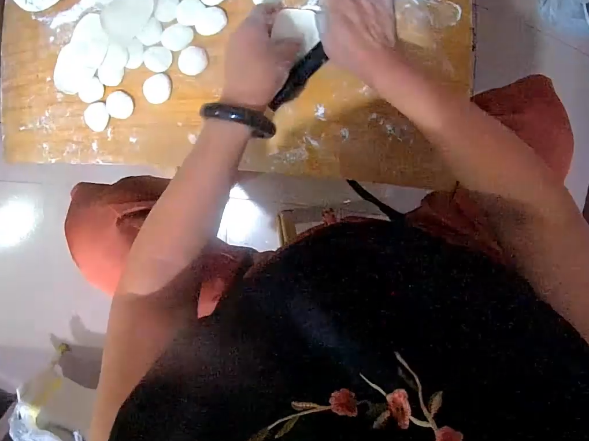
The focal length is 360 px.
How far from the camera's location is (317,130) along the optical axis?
0.44m

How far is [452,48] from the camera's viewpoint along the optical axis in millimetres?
410

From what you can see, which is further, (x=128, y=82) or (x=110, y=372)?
(x=128, y=82)

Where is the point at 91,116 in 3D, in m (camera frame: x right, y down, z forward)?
(-0.280, -0.153, 0.432)

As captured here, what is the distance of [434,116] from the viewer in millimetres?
323

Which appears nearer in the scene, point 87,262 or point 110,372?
point 110,372

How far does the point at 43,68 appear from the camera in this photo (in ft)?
1.32

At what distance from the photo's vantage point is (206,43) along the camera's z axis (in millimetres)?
406

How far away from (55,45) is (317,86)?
0.39m

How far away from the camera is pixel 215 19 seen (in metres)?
0.39

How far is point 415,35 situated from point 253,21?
21.3 centimetres

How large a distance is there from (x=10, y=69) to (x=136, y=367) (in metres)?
0.52

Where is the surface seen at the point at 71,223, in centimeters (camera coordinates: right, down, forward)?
(-32.1, 0.2, 44.8)

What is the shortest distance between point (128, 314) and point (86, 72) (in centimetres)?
35.2

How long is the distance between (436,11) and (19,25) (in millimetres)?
614

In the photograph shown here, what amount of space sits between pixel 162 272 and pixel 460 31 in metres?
0.47

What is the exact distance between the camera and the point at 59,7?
0.37m

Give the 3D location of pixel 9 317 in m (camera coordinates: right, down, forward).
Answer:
(-1.275, 0.435, 1.198)

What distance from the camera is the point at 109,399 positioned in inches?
7.96

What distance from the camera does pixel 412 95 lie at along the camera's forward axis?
1.107 ft
